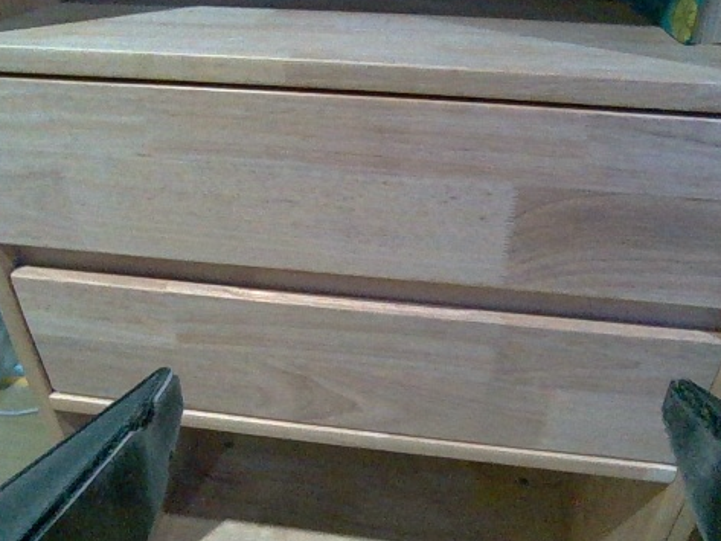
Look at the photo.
Input: What distance separates the drawer fronts located at (x=369, y=185) from the camera? If it isn't there, say "skip".
Output: 39.8 cm
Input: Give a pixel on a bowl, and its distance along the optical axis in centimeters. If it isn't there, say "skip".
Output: skip
